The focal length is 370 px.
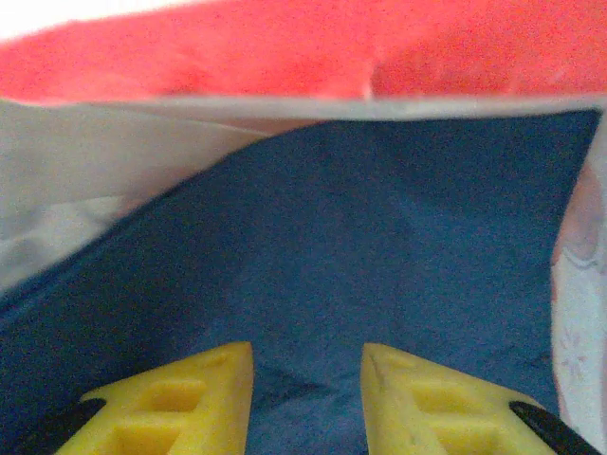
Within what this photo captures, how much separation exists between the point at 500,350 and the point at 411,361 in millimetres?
84

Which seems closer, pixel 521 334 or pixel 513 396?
pixel 513 396

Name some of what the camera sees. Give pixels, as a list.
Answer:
- bunched blue paper sheet (379, 246)

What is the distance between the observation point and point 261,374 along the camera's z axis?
0.120 meters

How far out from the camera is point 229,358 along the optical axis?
80 millimetres

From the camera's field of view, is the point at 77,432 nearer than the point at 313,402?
Yes

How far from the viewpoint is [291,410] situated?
130 millimetres

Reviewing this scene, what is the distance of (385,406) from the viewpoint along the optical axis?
68mm

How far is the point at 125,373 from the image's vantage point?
8.1 centimetres

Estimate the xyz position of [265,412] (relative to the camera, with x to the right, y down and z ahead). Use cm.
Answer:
(-1.2, 6.3, 12.6)

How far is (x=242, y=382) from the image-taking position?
8.0cm

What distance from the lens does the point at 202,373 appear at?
0.243 feet

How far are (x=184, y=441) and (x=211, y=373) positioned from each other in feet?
0.066

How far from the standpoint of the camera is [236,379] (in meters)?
0.075

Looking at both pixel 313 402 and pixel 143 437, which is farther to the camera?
pixel 313 402

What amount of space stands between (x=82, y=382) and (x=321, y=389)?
8.2 cm

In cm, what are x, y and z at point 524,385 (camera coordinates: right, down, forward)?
(9.0, 6.4, 14.8)

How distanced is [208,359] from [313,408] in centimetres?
6.7
